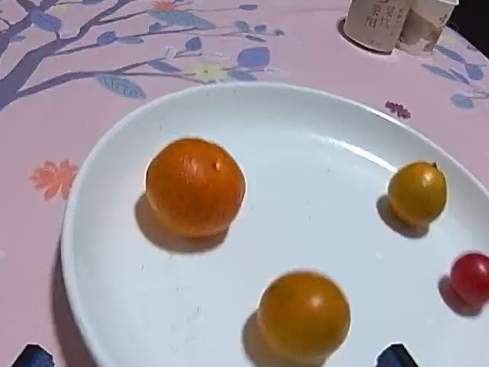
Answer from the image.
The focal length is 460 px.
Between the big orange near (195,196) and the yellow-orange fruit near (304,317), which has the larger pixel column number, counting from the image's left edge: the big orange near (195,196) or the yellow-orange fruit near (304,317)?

the yellow-orange fruit

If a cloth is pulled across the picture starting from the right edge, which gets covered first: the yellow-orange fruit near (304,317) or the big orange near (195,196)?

the yellow-orange fruit

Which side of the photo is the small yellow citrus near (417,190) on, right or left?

right

